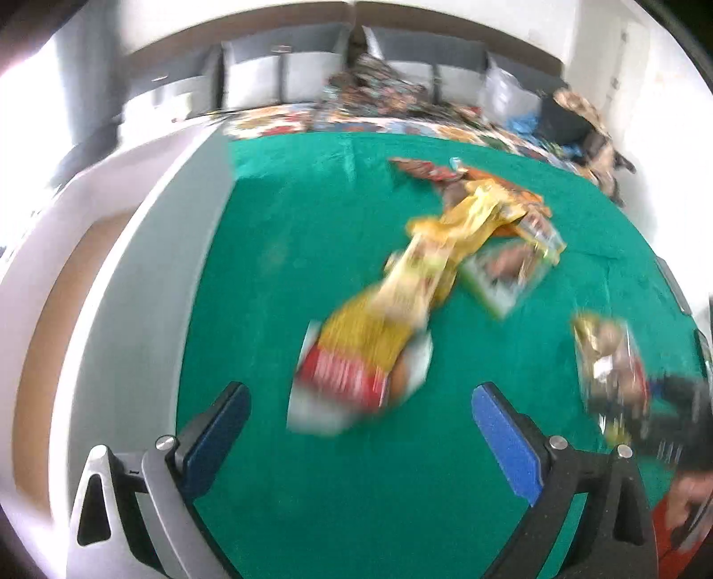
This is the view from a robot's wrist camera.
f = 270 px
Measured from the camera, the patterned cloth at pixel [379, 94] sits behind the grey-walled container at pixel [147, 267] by 25.2 inches.
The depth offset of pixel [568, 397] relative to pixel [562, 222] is -6.6 inches.
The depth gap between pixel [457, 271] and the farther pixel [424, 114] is 22.0 inches.
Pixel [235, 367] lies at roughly 7.3 inches from the camera.
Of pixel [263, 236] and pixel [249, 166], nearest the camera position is pixel [263, 236].
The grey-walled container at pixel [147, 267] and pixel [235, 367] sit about 3.8 inches from each other.
